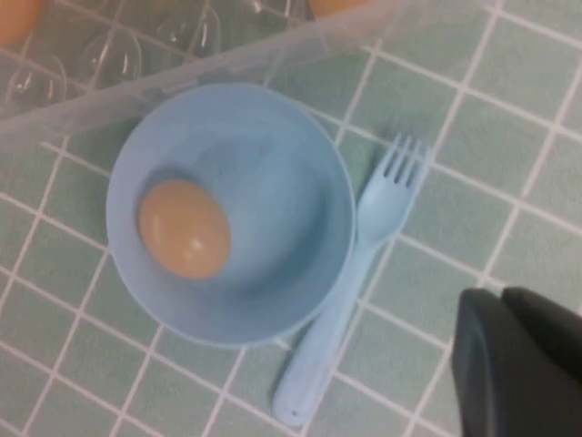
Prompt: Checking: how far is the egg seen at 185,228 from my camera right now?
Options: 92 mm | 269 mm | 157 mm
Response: 269 mm

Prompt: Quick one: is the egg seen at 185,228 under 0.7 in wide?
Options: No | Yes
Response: No

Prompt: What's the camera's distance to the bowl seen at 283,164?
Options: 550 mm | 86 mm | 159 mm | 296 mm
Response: 296 mm

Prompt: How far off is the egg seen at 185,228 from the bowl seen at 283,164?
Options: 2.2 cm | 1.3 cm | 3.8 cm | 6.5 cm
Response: 6.5 cm

